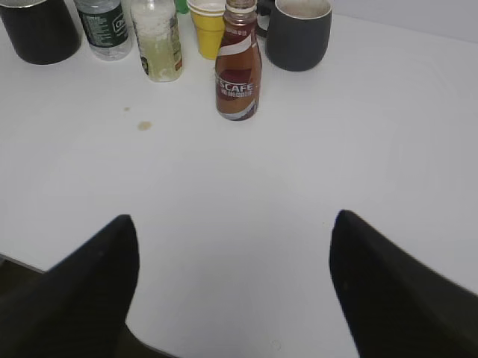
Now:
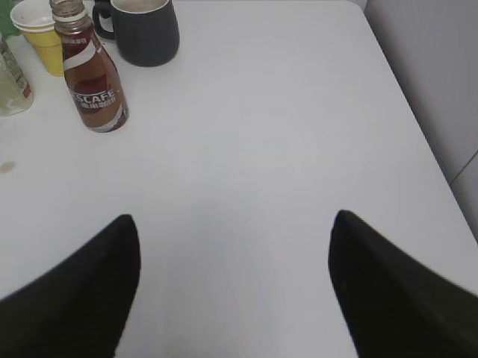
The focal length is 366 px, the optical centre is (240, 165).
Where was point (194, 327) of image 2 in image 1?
[258, 331]
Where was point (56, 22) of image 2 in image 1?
[227, 10]
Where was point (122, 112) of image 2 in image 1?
[253, 107]
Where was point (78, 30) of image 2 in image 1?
[243, 23]
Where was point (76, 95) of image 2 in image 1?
[220, 80]
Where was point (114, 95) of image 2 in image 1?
[252, 90]
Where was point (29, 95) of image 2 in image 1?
[179, 69]
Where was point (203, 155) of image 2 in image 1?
[315, 169]
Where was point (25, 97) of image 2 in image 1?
[176, 70]
